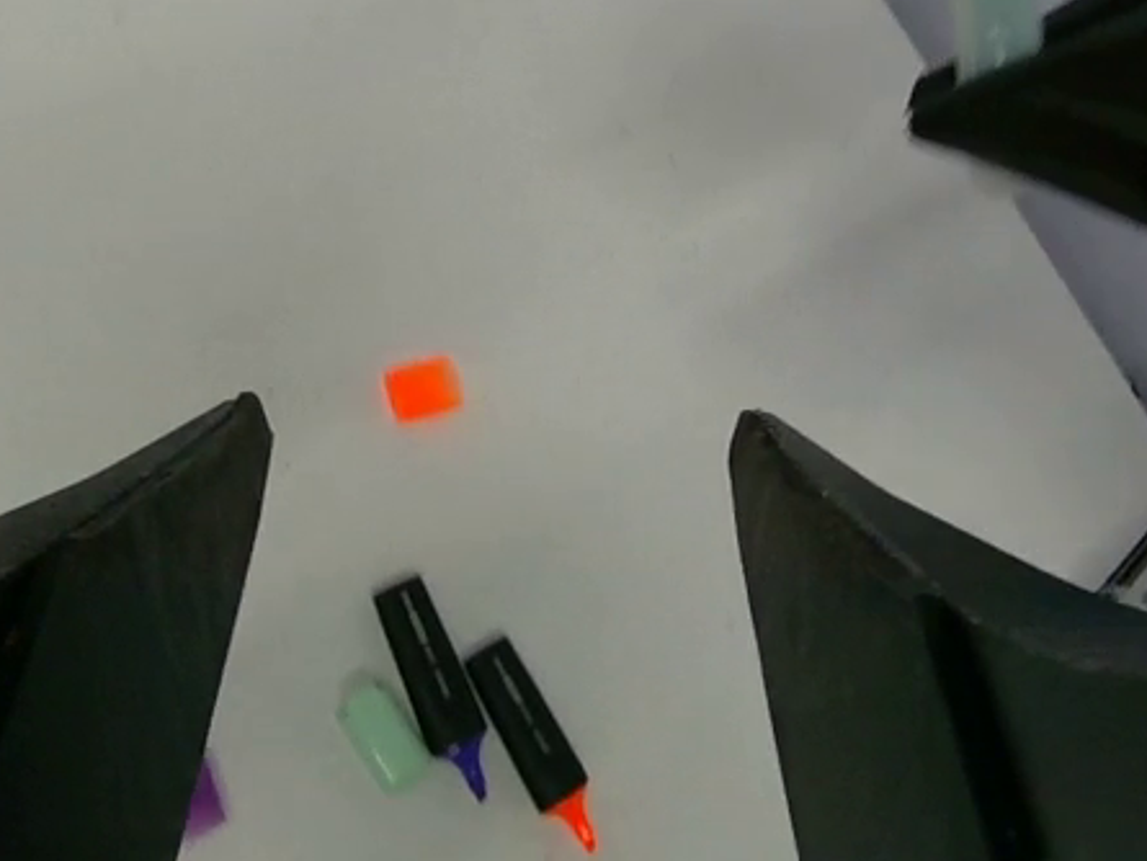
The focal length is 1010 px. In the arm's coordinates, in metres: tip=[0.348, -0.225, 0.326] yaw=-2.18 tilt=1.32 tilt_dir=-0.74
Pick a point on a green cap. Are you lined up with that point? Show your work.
Green cap: pixel (372, 717)
Going straight down, the gripper lands at: (195, 628)
Gap right in the image ≈ 0.074 m
Gap up in the image ≈ -0.033 m
Image right, in the arm's axes = (cos(yaw), sin(yaw)) = (cos(-2.18), sin(-2.18)) = (-0.572, -0.820)
Image up, in the arm's axes = (-sin(yaw), cos(yaw)) = (0.820, -0.572)
Move = gap right × image right + gap up × image up = 0.074 × (-0.572, -0.820) + (-0.033) × (0.820, -0.572) = (-0.069, -0.042) m
New position = tip + move = (0.348, -0.225) + (-0.069, -0.042) = (0.279, -0.267) m
Length of the move = √((-0.069)² + (-0.042)²) = 0.081 m
Lined up (within 0.02 m)? 0.081 ≥ 0.02, so no
